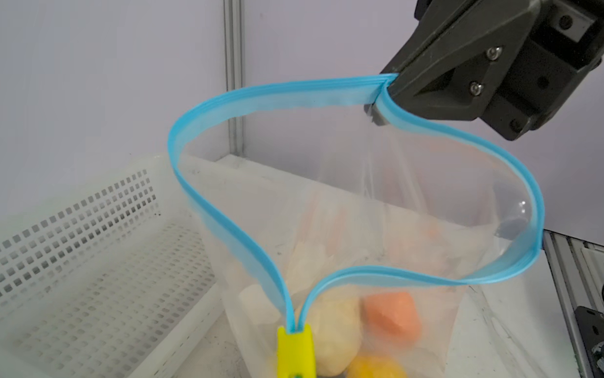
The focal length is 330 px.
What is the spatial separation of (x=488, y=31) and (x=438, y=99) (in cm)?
3.8

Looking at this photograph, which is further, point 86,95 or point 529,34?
point 86,95

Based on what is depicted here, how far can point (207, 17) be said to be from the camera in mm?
692

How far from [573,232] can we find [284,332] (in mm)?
778

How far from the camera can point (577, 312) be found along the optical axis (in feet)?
1.532

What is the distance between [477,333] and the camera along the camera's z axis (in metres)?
0.429

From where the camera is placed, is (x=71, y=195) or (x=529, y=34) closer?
(x=529, y=34)

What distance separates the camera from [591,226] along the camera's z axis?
624 mm

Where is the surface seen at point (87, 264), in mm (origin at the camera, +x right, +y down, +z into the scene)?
(-294, 98, 454)

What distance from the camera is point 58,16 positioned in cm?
44.9

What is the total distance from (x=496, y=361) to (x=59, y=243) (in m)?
0.571

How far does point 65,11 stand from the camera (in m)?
0.454

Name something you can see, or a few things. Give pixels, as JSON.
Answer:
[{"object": "zipper", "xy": [258, 104]}, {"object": "zip-top bag", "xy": [358, 248]}]

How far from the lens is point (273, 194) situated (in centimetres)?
50.8

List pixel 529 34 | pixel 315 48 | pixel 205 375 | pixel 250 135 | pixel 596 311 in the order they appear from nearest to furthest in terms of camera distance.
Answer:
pixel 529 34
pixel 205 375
pixel 596 311
pixel 315 48
pixel 250 135

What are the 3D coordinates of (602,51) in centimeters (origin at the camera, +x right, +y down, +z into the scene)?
(14.1, -5.9, 15.6)

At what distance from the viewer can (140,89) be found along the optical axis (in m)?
0.584

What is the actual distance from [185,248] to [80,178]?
185mm
